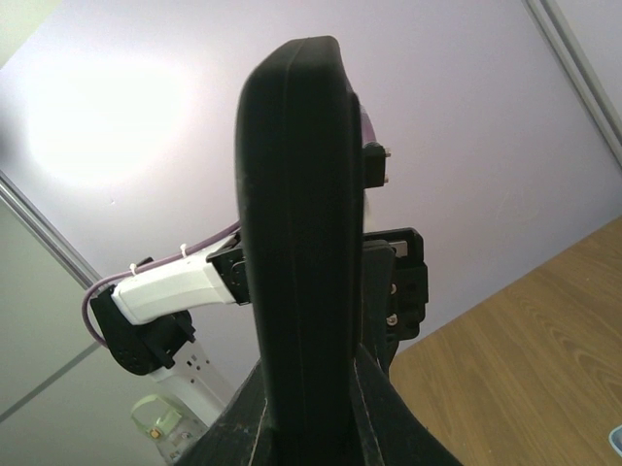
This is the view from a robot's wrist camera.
<question>What's the depth of the surface at (126,29) in this frame?</question>
<answer>27.2 inches</answer>
<question>Depth of the surface at (371,118) from the viewer?</question>
<answer>28.2 inches</answer>
<question>The surface at (371,118) and the surface at (231,329): distance?</question>
<answer>21.3 inches</answer>
<question>Please determine how far apart the surface at (109,116) and the surface at (515,104) are.</question>
<answer>30.4 inches</answer>
<question>From the camera, how far is the surface at (572,291)?</question>
<answer>24.1 inches</answer>
<question>Which lies at a shorter distance from the camera: the surface at (109,116) or the surface at (231,329)?</question>
<answer>The surface at (109,116)</answer>
<question>dist the surface at (126,29) to the surface at (498,136)?</question>
<answer>28.3 inches</answer>
<question>Given 60 inches, is the surface at (498,136) nearer the camera than that?</question>
<answer>Yep</answer>
